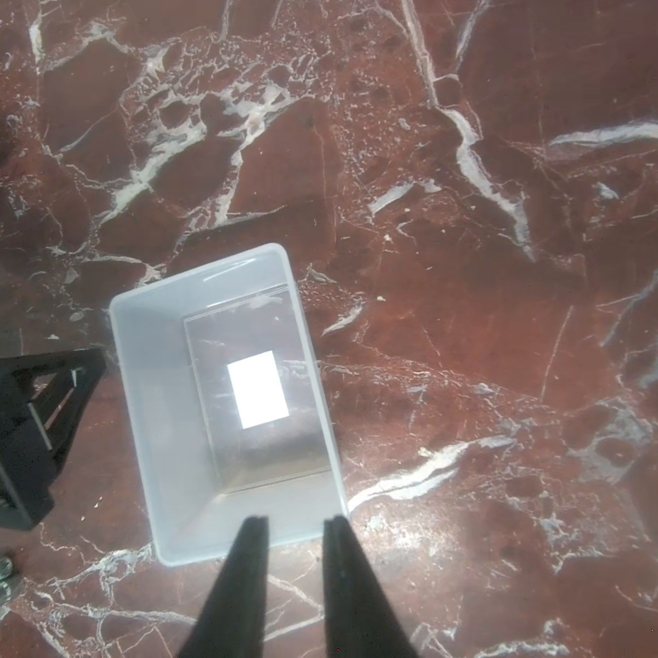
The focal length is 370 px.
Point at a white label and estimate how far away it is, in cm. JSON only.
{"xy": [257, 390], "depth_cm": 27.1}
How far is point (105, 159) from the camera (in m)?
0.307
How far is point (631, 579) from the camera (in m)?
0.224
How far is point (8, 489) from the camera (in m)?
0.166
